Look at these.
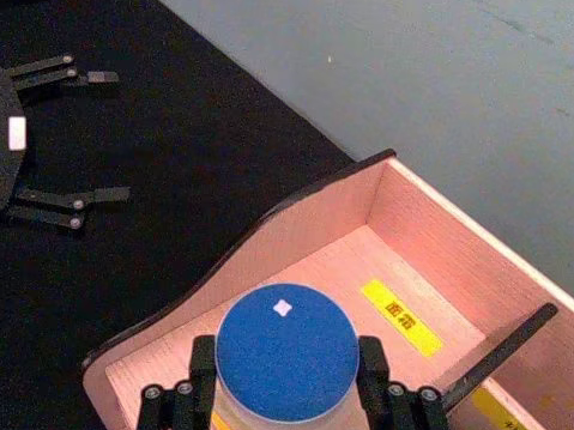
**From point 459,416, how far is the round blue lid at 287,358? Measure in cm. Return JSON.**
{"value_cm": 10.4}

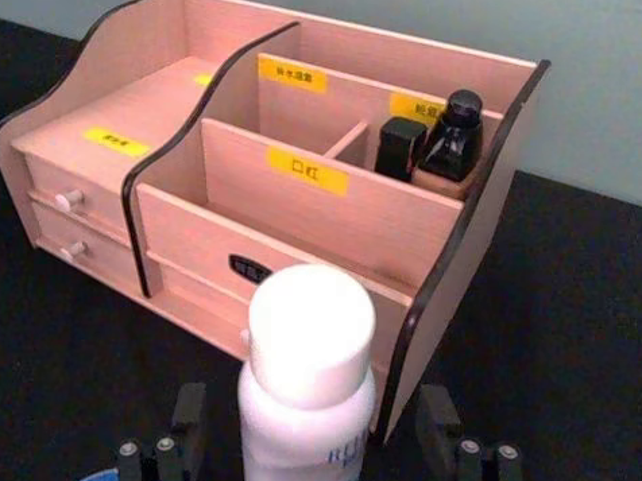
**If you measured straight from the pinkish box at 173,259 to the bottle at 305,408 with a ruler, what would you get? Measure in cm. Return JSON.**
{"value_cm": 17.2}

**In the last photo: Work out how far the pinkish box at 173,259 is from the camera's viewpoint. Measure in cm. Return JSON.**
{"value_cm": 29.9}

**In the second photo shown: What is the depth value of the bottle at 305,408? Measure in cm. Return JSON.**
{"value_cm": 15.1}

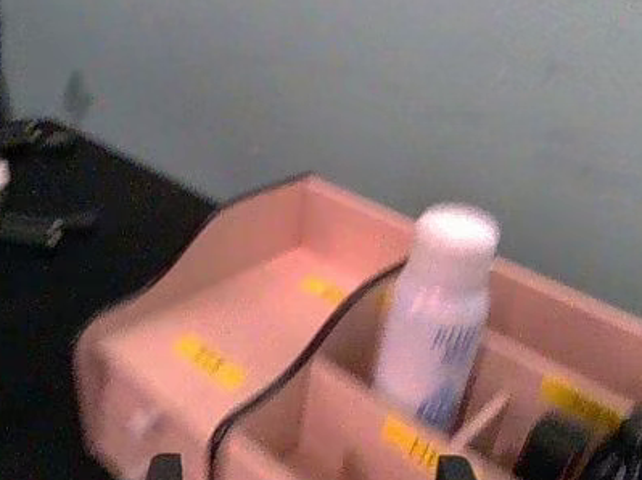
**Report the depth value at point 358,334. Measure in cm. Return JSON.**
{"value_cm": 34.4}

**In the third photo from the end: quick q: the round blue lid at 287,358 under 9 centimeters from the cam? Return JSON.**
{"value": false}

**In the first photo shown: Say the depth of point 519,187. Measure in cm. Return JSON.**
{"value_cm": 34.5}

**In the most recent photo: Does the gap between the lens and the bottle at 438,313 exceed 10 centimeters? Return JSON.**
{"value": true}

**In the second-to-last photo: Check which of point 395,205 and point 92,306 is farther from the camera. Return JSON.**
{"value": "point 92,306"}

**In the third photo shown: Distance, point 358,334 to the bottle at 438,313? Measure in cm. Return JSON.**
{"value_cm": 7.9}

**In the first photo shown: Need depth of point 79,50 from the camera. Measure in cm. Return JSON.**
{"value_cm": 56.0}

